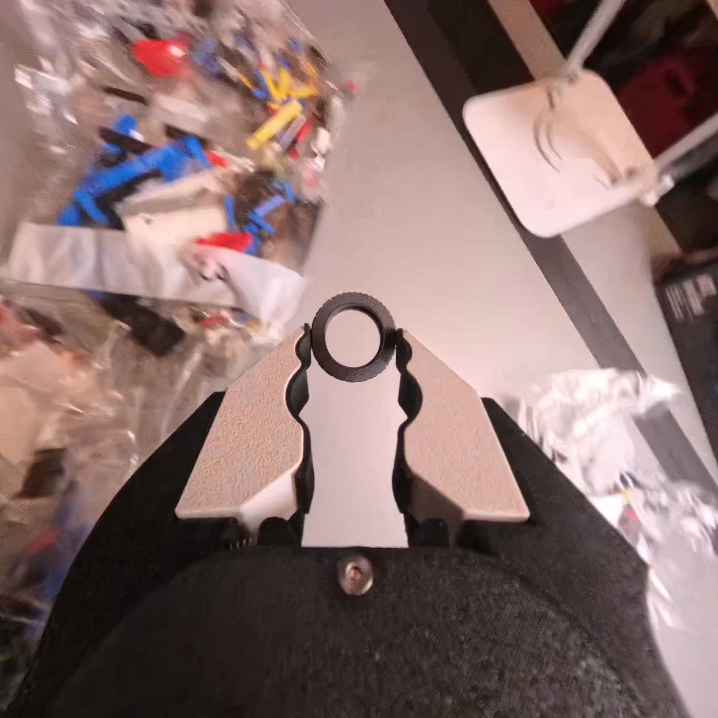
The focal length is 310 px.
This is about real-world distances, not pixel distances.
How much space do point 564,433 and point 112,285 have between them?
1.171 feet

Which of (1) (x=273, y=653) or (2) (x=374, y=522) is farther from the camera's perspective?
(2) (x=374, y=522)

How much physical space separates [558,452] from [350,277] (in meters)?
0.22

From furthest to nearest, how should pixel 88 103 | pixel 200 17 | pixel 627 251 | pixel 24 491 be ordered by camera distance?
1. pixel 627 251
2. pixel 200 17
3. pixel 88 103
4. pixel 24 491

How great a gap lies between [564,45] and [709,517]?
2.21 meters

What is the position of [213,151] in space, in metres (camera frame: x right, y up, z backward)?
(-0.108, 0.154, -0.228)

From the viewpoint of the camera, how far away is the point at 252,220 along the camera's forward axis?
220mm

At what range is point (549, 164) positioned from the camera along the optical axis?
338 mm

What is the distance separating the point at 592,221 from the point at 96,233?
46.2 cm

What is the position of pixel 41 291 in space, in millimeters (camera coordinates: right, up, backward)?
(-219, 47, -211)

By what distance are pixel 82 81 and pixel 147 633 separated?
14.06 inches

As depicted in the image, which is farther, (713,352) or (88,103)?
(713,352)

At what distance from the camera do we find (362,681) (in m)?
0.04

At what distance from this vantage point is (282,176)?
0.24 metres

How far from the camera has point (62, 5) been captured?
0.704 ft

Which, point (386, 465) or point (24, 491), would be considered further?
point (386, 465)

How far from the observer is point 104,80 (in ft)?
0.79

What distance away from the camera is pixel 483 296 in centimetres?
29.4

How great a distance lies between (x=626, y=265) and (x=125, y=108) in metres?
0.49

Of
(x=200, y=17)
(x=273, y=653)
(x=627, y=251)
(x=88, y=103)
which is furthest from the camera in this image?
(x=627, y=251)

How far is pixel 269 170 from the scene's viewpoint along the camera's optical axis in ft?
0.77

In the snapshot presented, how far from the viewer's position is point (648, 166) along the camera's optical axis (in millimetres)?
312

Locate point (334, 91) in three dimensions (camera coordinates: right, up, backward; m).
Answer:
(-0.021, 0.231, -0.266)
